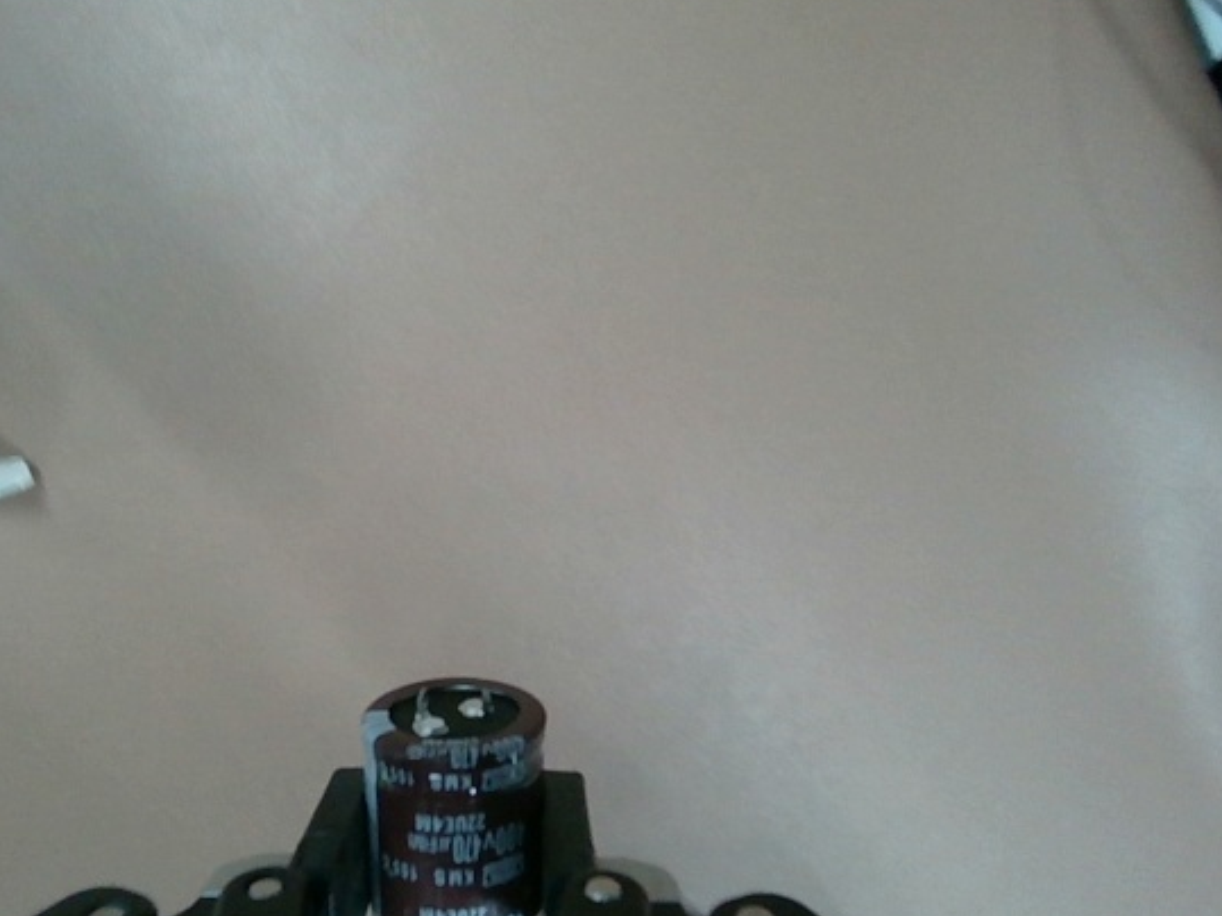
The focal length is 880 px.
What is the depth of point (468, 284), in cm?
29.3
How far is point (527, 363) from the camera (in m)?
0.300
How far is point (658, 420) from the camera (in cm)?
30.8
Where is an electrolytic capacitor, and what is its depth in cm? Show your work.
Position in the image: (452, 794)
Edges: (372, 844), (540, 844)
Apparent size = 540 - 372 = 168 px
True size ~ 2.6 cm
Distance from the camera = focal length * true size / apparent size = 880 * 2.6 / 168 = 13.6 cm
